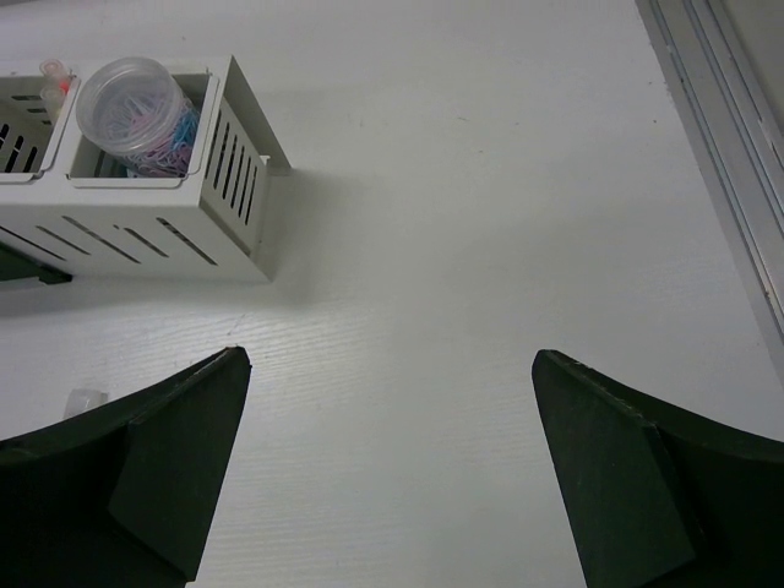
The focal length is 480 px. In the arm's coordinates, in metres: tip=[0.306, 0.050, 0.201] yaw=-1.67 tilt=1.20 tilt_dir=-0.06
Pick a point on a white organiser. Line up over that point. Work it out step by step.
White organiser: at (86, 219)
Spot straight below the gripper: (420, 419)
Gap right in the image ≈ -0.196 m
Gap up in the image ≈ 0.109 m
Image right, in the arm's axes = (cos(yaw), sin(yaw)) = (cos(-1.67), sin(-1.67)) = (-0.099, -0.995)
Image up, in the arm's axes = (-sin(yaw), cos(yaw)) = (0.995, -0.099)
Move = gap right × image right + gap up × image up = -0.196 × (-0.099, -0.995) + 0.109 × (0.995, -0.099) = (0.128, 0.184) m
New position = tip + move = (0.306, 0.050) + (0.128, 0.184) = (0.434, 0.234) m
Length of the move = √(0.128² + 0.184²) = 0.224 m
Lined up before the move (within 0.02 m)? 0.224 ≥ 0.02, so no
